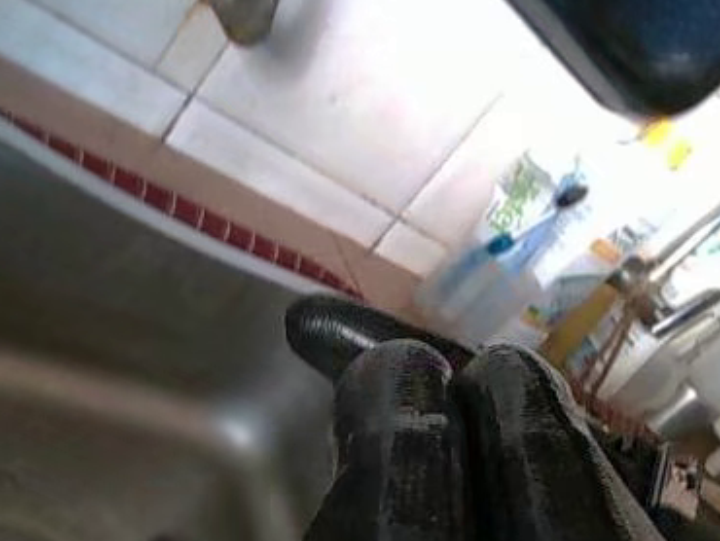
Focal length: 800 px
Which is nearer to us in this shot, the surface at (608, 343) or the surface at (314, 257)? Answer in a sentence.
It's the surface at (314, 257).
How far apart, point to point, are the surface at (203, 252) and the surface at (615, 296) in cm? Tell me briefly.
roughly 43.2 cm
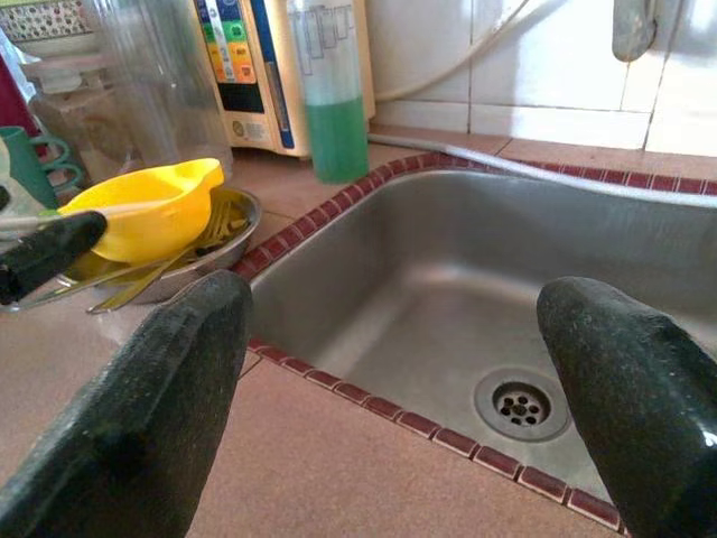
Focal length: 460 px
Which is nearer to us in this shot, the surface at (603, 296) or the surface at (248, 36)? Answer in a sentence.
It's the surface at (603, 296).
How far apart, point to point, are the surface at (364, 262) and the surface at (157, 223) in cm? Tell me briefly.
roughly 21.8 cm
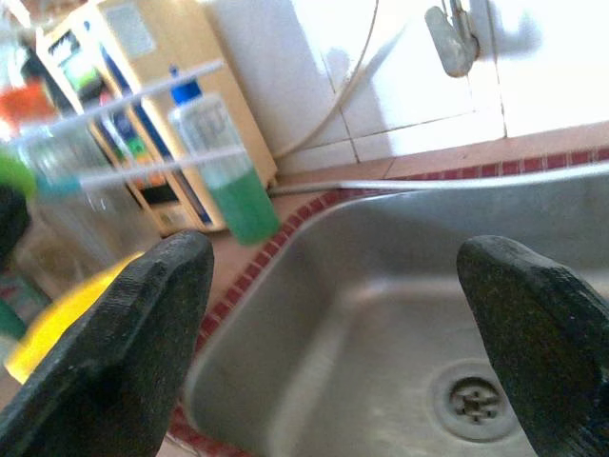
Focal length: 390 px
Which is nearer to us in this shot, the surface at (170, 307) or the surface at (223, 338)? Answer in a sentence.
It's the surface at (170, 307).
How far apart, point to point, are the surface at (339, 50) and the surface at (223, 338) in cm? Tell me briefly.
roughly 35.7 cm
